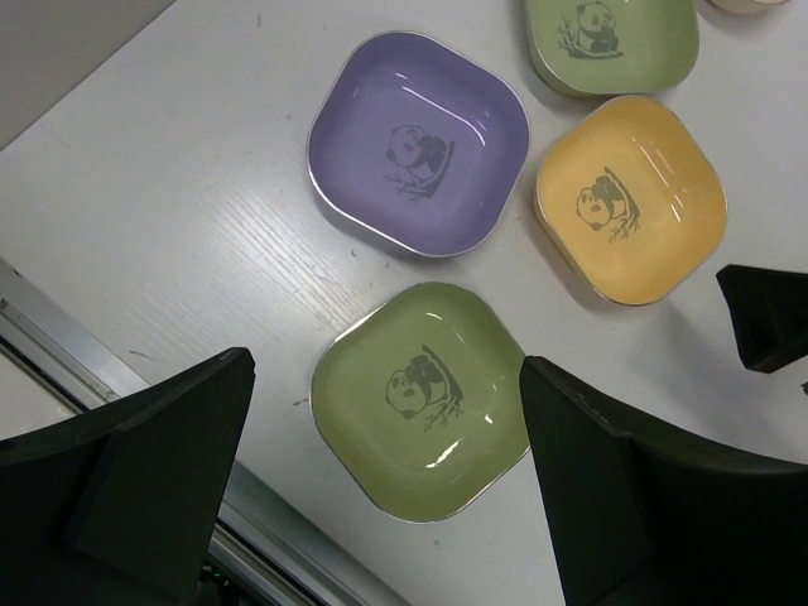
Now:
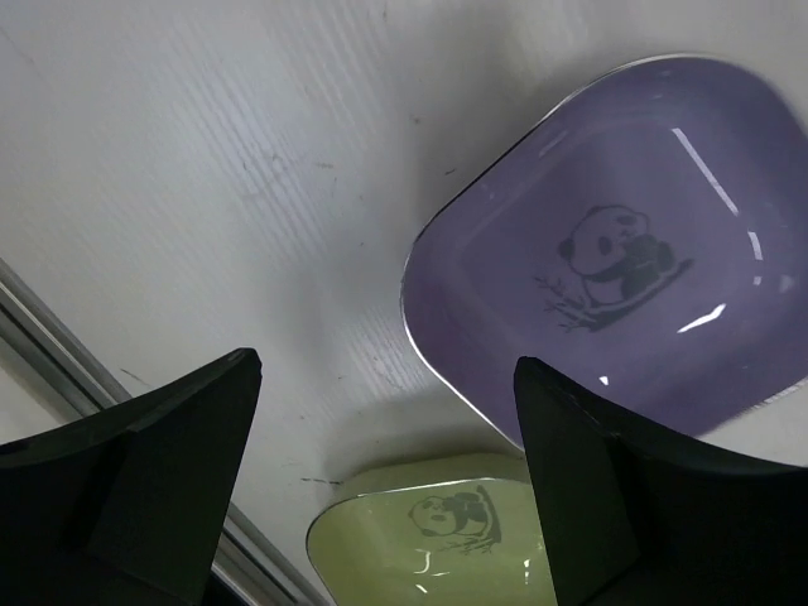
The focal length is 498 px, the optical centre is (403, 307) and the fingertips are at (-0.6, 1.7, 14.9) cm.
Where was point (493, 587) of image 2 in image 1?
[479, 444]
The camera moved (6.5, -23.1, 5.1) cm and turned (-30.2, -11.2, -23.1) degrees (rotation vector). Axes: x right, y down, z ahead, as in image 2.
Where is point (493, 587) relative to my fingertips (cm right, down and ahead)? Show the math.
Match in image 1: (479, 444)
Lens distortion: small
With the camera's turn undone = (479, 444) rotated by (30.2, 11.2, 23.1) degrees = (571, 222)
Parallax in y = 222 - 587 = -365 px
Pixels from centre = 222 - 307 = -85 px
Depth = (focal length * move down - pixels from centre * move ahead) / parallax = (498 * (-23.1) - (-85) * 5.1) / (-365) = (-11503.8 - (-433.5)) / (-365) = -11070.3 / (-365) = 30.3 cm
Right of the camera ≈ 5.5 cm
Down from the camera ≈ 17.2 cm
From the fingertips = (right, down, depth) - fingertips = (5.5, 17.2, 30.3) - (-0.6, 1.7, 14.9) = (6.1, 15.5, 15.4) cm
Between the fingers? no
